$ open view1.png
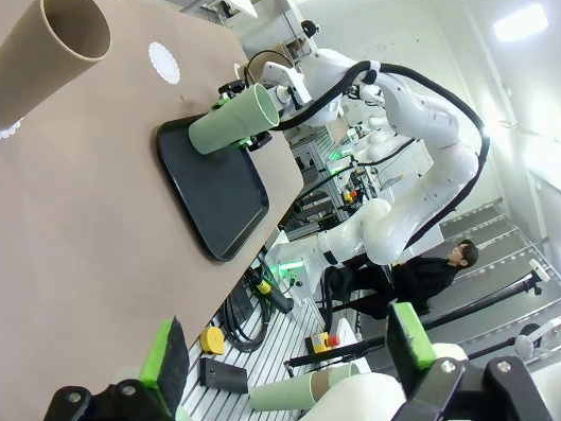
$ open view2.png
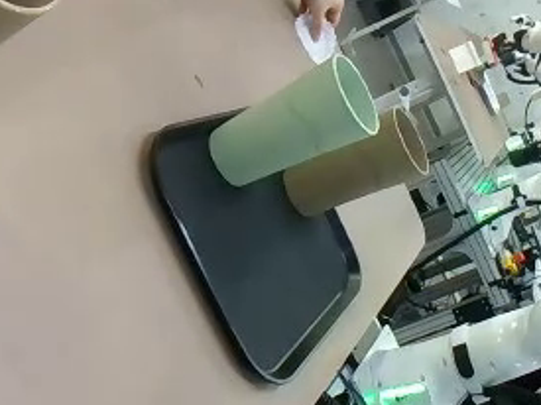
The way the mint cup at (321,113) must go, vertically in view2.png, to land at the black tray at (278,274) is down.
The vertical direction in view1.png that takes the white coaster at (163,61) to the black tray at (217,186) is down.
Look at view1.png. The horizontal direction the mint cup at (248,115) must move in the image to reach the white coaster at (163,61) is left.
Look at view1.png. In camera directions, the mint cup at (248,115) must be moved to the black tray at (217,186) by 66 mm left, 124 mm down and 93 mm forward.
